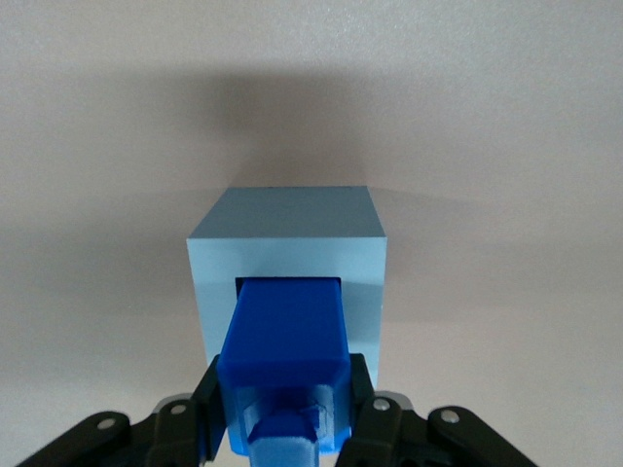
> Check whether the distance from the camera to the spot at pixel (526, 416) exceeds 50 cm. Write 1 for yes and 0 for no.
0
> Check whether the distance from the camera to the spot at pixel (93, 386) exceeds 13 cm. Write 1 for yes and 0 for no.
1
> Check whether the distance from the camera to the spot at pixel (108, 245) exceeds 20 cm. Write 1 for yes and 0 for no.
1
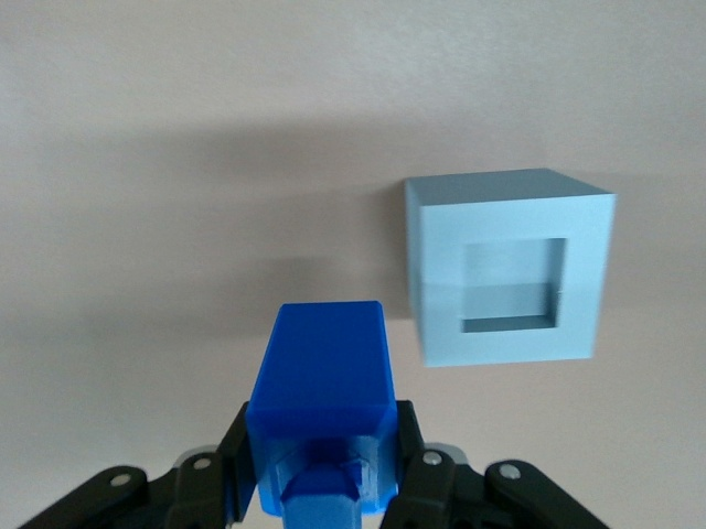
> Check whether the distance from the camera to the spot at pixel (198, 68) exceeds 10 cm. Write 1 for yes and 0 for no.
1
> Check whether the distance from the camera to the spot at pixel (549, 233) exceeds 40 cm. Write 1 for yes and 0 for no.
0
> Check whether the distance from the camera to the spot at pixel (579, 386) exceeds 70 cm. Write 1 for yes and 0 for no.
0
